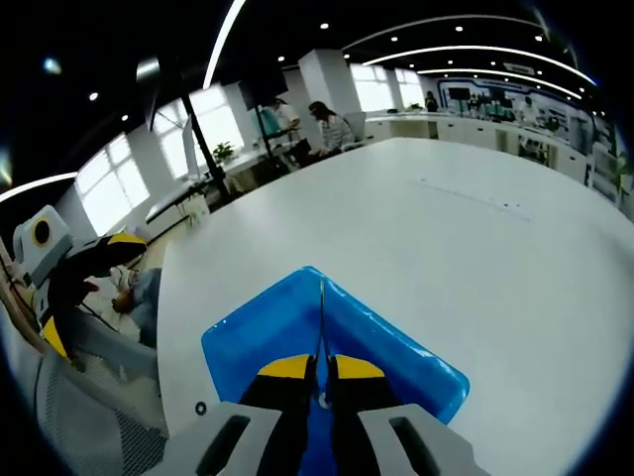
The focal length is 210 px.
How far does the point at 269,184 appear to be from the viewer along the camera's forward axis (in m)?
0.69

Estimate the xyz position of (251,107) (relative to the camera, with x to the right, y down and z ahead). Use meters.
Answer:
(-0.633, -1.359, 1.516)

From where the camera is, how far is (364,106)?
4075mm

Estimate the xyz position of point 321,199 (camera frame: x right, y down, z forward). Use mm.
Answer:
(4, -120, 451)

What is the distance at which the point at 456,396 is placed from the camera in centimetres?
7.4

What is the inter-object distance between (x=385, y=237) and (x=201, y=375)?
29.3 cm

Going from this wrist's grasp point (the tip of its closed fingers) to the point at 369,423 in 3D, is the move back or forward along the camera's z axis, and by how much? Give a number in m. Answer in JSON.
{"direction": "back", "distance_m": 0.080}

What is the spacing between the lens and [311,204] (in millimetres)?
443

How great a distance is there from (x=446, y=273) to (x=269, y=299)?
190 millimetres

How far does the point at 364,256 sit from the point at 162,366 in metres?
0.31

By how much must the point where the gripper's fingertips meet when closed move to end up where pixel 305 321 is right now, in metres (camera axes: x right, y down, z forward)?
(-0.018, 0.005, 0.073)

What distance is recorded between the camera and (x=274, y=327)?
189 mm

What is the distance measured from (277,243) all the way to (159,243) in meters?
3.87

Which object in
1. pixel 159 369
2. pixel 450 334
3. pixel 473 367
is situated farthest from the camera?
pixel 159 369

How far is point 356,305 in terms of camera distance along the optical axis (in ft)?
0.47

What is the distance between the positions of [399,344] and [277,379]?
0.257 feet

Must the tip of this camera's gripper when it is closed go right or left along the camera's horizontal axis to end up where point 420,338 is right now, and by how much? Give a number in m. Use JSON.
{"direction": "right", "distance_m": 0.085}

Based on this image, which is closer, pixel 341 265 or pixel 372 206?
pixel 341 265

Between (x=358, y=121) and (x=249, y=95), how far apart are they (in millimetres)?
1129

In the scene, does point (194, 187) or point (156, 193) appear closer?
point (194, 187)

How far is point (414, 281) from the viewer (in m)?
0.21

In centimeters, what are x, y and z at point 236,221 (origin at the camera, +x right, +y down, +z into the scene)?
(-20.9, -8.2, 49.3)

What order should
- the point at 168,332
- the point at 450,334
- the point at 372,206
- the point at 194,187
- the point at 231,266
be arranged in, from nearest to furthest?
the point at 450,334 < the point at 168,332 < the point at 231,266 < the point at 372,206 < the point at 194,187

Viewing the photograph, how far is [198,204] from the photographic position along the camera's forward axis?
523 mm

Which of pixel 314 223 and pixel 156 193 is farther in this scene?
pixel 156 193

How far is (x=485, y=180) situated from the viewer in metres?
0.36

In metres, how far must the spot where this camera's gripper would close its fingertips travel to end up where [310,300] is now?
0.08
